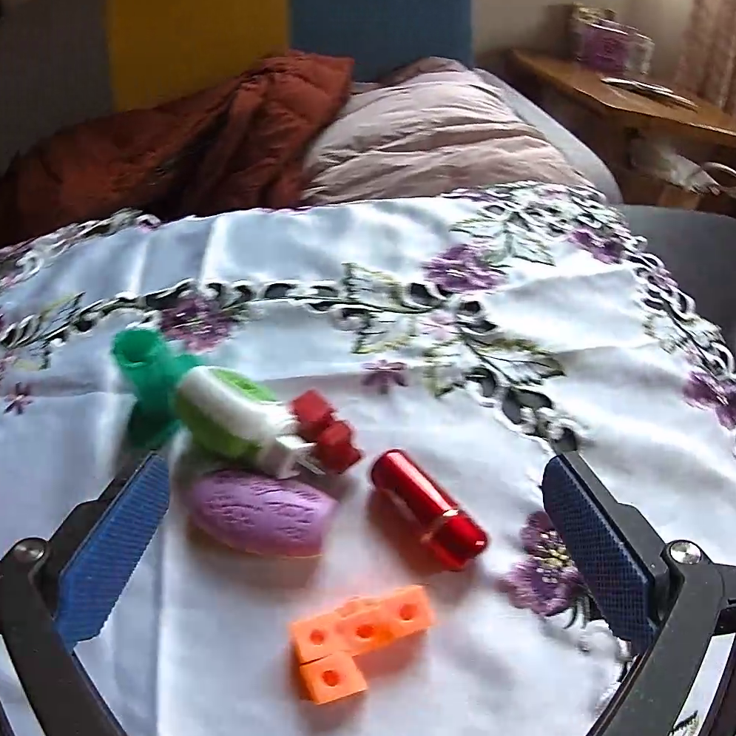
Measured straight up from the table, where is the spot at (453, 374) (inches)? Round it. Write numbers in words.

Zero inches.

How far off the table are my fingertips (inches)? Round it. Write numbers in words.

Four inches.

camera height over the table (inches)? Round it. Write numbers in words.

Nine inches.

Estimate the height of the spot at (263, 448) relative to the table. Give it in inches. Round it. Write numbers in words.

One inch.

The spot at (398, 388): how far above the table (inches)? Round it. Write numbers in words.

Zero inches.

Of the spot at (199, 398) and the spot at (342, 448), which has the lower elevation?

The spot at (342, 448).

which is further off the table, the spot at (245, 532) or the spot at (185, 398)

The spot at (185, 398).

